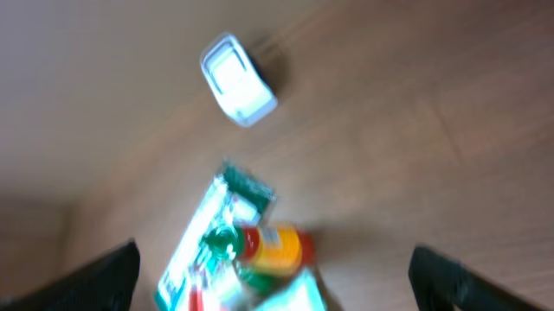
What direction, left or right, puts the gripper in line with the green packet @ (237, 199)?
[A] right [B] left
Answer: B
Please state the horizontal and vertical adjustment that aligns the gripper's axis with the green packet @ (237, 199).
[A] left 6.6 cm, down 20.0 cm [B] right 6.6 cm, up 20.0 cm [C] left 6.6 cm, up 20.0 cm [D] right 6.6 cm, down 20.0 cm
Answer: A
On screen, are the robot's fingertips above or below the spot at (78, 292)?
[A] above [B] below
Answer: A
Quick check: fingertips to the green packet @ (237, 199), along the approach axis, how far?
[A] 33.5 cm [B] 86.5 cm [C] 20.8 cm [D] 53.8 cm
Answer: A
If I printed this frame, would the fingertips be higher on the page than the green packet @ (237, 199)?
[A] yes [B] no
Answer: B
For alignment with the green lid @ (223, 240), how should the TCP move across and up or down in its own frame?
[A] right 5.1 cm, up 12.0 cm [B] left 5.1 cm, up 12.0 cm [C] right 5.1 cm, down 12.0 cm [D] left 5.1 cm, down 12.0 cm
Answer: D
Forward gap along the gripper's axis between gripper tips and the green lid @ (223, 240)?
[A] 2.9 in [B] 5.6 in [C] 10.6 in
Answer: B
